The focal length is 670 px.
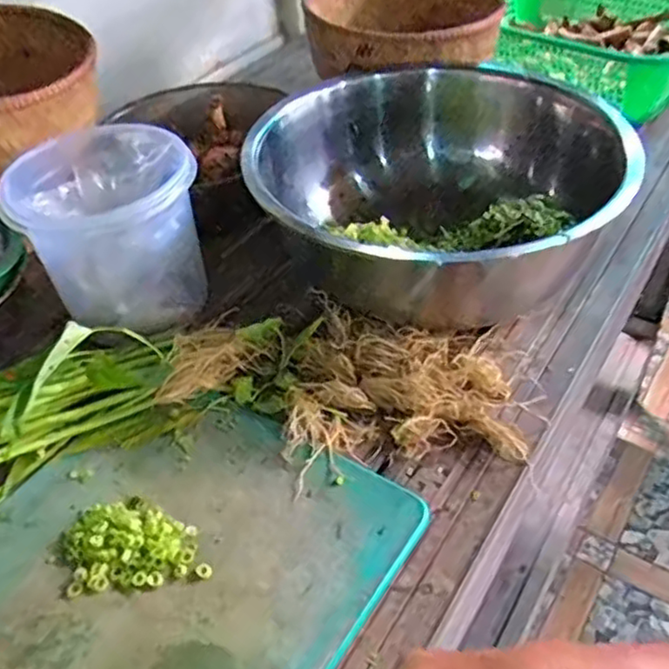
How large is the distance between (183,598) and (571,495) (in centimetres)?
96.5

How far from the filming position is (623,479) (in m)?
1.554

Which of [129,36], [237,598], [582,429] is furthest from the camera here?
[582,429]

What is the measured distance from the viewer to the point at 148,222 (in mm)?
633

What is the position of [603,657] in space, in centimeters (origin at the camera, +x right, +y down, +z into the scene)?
(14.0, 16.8, 35.2)

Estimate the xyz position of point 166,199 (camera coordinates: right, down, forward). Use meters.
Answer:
(-0.159, -0.127, 0.635)

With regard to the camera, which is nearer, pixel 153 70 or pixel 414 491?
pixel 414 491

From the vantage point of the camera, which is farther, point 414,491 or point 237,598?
point 414,491

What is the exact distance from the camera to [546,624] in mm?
1376

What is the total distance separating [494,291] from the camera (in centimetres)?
73.3

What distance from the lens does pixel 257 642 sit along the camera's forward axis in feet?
1.490

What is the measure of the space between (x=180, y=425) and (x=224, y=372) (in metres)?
0.068

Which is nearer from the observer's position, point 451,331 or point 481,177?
point 451,331

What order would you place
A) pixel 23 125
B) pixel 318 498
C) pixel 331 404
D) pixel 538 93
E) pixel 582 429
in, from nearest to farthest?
pixel 318 498
pixel 331 404
pixel 23 125
pixel 538 93
pixel 582 429

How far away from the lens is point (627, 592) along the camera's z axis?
1.376 metres

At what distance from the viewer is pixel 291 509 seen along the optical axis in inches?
20.69

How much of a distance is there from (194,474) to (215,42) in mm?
936

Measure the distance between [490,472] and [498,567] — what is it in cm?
69.8

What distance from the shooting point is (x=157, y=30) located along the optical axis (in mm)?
1150

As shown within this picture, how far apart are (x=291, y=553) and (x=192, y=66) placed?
1.002 meters

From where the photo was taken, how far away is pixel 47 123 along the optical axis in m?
0.687

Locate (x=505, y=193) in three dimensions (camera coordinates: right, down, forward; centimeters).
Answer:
(20.1, -16.7, 79.1)

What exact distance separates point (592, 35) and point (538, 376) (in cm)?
74.3
